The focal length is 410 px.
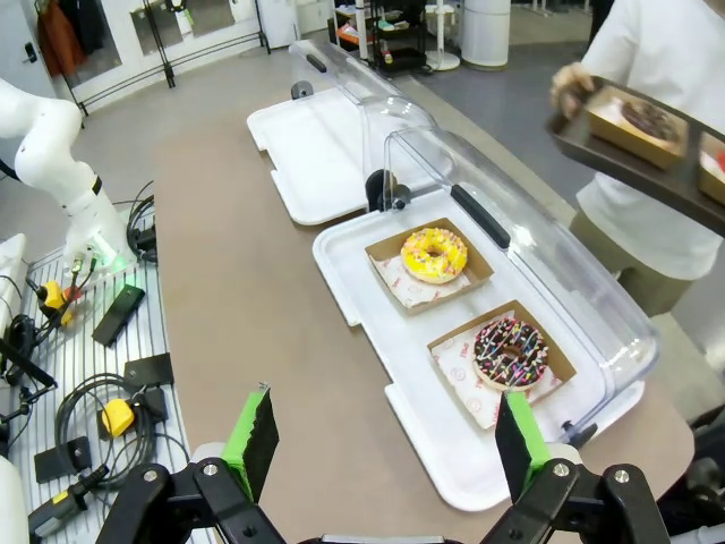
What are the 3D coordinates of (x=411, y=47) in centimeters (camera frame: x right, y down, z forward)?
(32.5, -176.2, 274.8)

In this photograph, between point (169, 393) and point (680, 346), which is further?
point (680, 346)

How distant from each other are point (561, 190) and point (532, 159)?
277mm

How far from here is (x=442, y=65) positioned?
9.053 feet

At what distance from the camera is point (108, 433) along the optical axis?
23.90 inches

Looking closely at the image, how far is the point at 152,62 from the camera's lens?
303.0 cm

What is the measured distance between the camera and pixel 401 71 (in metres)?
2.761

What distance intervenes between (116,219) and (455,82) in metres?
2.557

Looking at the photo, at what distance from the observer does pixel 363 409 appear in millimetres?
478

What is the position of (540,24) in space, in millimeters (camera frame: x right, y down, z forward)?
(1857, -2765, 3560)

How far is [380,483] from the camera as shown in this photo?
42.1 cm

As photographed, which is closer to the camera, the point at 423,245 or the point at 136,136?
the point at 423,245

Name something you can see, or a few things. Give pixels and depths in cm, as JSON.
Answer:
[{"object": "yellow donut", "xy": [435, 251], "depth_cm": 59.1}, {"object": "sprinkled donut", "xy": [510, 351], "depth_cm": 46.3}]

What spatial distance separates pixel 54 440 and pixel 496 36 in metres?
3.292

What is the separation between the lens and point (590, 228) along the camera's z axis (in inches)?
27.77

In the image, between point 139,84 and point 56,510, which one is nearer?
point 56,510

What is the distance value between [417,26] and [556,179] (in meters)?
1.641

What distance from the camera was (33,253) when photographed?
6.479ft
